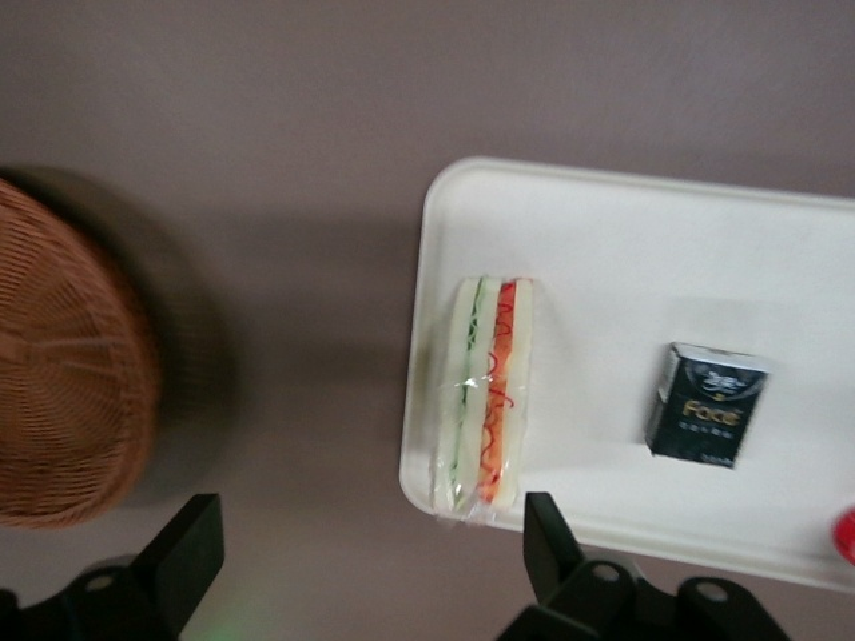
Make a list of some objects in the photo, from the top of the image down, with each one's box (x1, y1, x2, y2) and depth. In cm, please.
1. white tray: [401, 159, 855, 592], 33.0 cm
2. brown wicker basket: [0, 180, 160, 527], 41.1 cm
3. wrapped sandwich: [433, 276, 533, 518], 30.1 cm
4. black tissue pack: [645, 343, 768, 467], 32.1 cm

